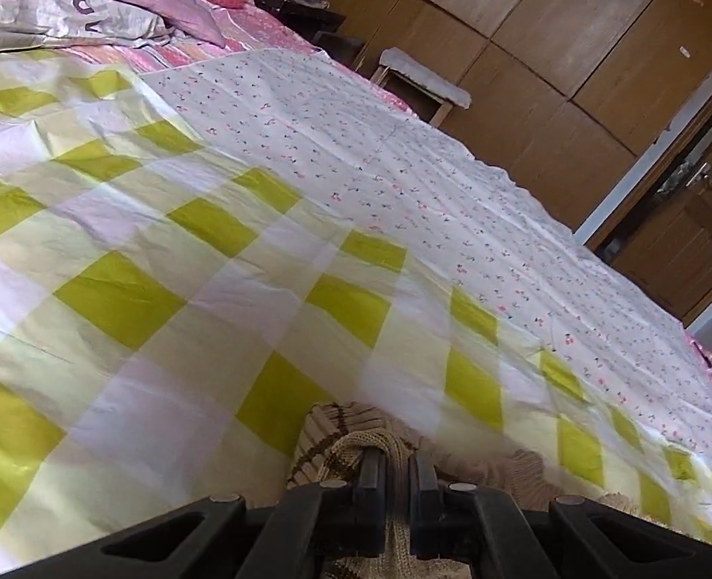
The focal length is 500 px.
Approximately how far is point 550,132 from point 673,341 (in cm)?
133.6

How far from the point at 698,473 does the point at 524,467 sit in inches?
15.21

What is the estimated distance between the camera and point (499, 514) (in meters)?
0.084

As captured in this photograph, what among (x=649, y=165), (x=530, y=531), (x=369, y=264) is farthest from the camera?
(x=649, y=165)

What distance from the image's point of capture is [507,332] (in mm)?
476

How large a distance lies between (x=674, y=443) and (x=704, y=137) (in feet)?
8.024

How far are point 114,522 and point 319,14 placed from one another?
4.791 feet

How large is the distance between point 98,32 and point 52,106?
9.32 inches

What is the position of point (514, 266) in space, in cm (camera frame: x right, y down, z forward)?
(21.6, -3.4, 66.4)

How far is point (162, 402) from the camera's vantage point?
20.6 cm

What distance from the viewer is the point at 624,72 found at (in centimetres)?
177.5

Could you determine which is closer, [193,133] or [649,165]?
[193,133]

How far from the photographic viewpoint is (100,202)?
0.295m

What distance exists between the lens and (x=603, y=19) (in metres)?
1.699

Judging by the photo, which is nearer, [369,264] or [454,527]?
[454,527]

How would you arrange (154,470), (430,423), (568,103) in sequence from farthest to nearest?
(568,103)
(430,423)
(154,470)

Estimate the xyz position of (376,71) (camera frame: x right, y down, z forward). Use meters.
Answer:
(0.064, -0.812, 1.737)

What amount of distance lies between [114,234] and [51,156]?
10.6 centimetres

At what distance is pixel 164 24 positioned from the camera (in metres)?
0.644

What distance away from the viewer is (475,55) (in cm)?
192.1

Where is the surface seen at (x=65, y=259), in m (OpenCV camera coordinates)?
(-0.157, -0.020, 0.238)

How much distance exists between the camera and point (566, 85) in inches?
73.85
